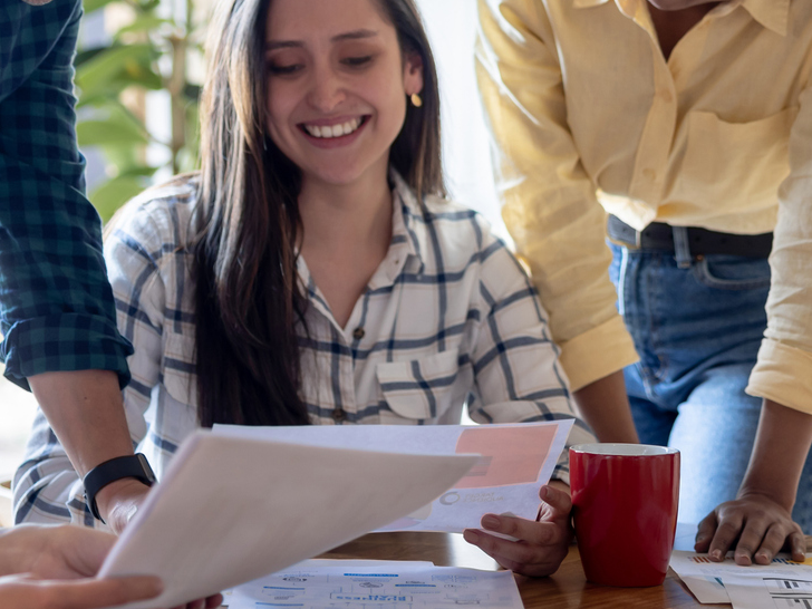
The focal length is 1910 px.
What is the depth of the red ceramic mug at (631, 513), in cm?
131.9
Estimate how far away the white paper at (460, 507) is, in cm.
130.1
